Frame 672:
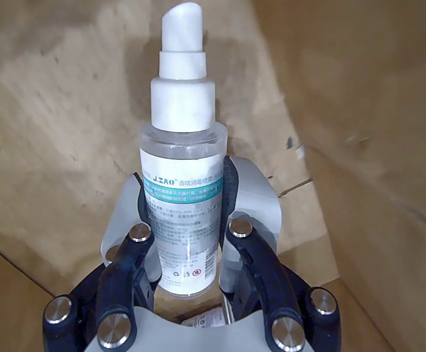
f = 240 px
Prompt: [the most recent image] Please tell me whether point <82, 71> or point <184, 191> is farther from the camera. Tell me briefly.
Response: Point <82, 71>, I'd say.

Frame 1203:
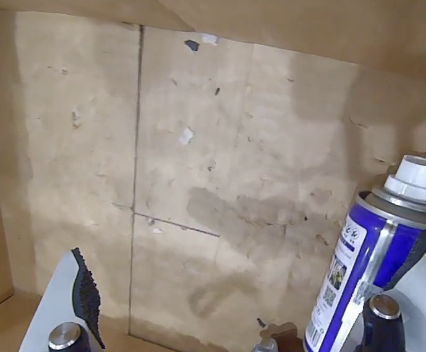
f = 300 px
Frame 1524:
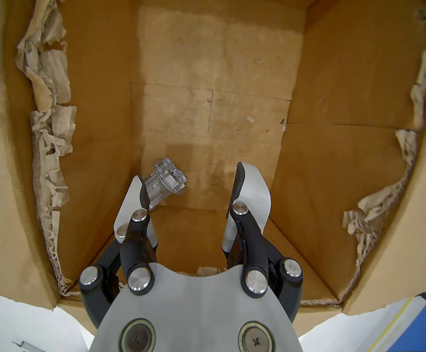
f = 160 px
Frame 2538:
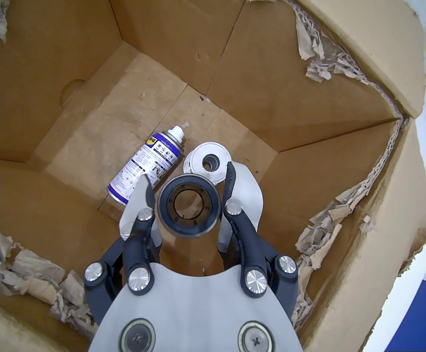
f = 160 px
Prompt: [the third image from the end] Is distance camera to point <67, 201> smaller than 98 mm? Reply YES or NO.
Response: NO

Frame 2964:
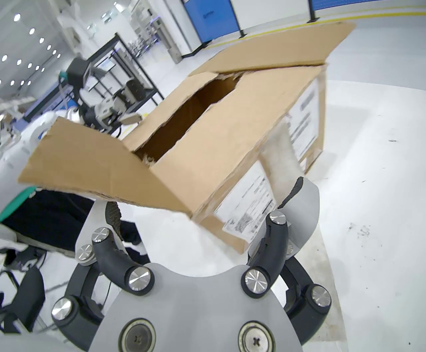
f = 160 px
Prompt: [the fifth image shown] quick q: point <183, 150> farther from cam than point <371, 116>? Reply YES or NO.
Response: NO

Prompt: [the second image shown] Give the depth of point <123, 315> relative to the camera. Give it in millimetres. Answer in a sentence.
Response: Its depth is about 226 mm.

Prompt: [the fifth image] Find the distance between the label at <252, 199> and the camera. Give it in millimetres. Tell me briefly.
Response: 207 mm or so.

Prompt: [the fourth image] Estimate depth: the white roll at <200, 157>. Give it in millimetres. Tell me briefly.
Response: Somewhere near 168 mm.

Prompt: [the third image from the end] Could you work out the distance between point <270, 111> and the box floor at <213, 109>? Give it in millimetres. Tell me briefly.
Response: 81 mm or so.

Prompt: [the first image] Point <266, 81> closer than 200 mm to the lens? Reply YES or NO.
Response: YES

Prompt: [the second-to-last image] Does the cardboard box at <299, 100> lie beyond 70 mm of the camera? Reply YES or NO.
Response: YES

